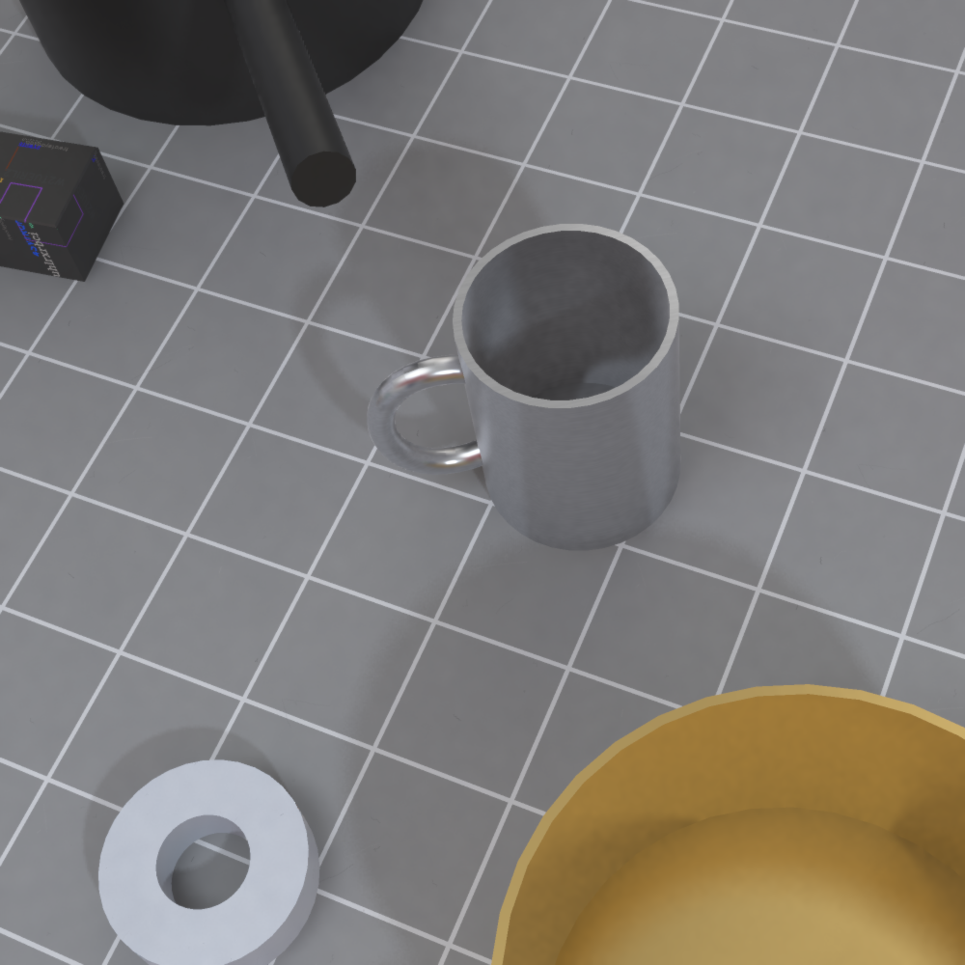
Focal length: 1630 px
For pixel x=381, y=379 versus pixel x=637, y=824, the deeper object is pixel x=381, y=379.
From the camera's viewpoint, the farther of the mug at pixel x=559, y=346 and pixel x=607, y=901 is the mug at pixel x=559, y=346.
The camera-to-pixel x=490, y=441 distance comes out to 57 centimetres.
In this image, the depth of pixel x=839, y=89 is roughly 70 centimetres.
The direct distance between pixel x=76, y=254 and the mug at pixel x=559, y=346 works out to 21 centimetres.
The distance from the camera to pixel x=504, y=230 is 69 centimetres.
